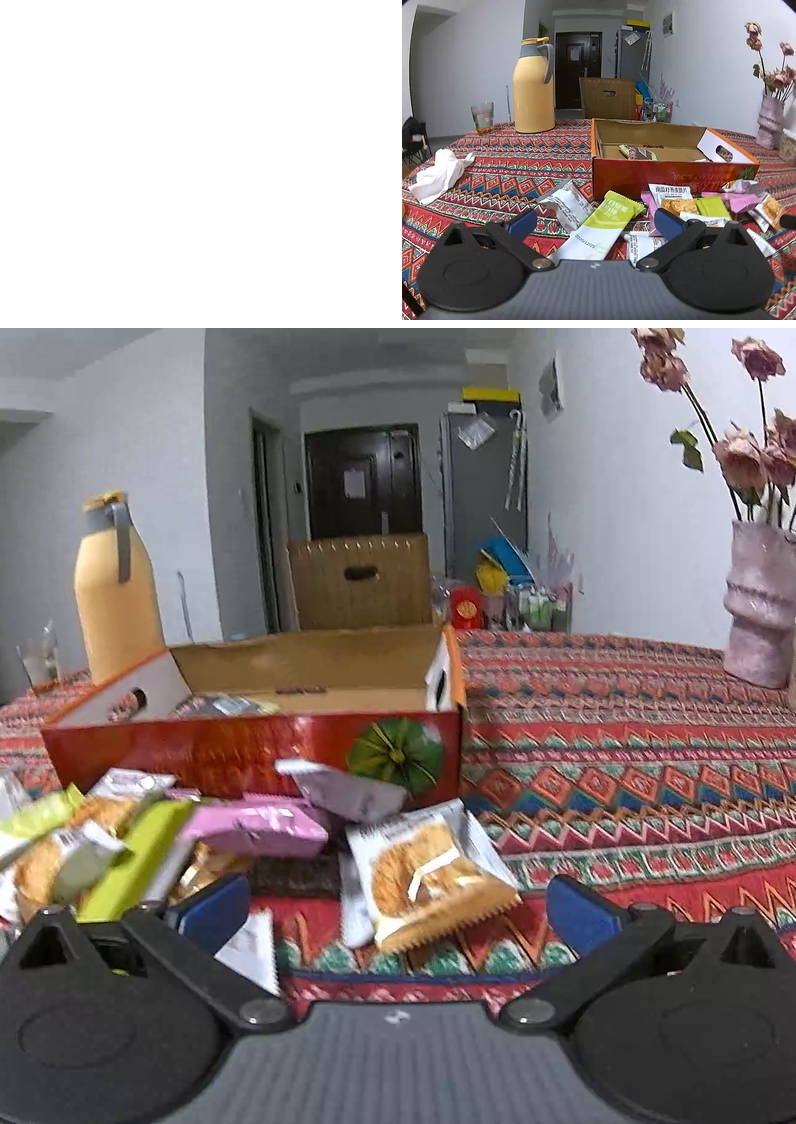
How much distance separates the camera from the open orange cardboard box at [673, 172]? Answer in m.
~0.247 m
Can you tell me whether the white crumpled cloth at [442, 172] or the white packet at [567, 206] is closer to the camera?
the white packet
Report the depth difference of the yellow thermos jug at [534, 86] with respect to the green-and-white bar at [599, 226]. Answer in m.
~0.294 m
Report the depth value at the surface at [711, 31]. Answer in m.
~0.964 m
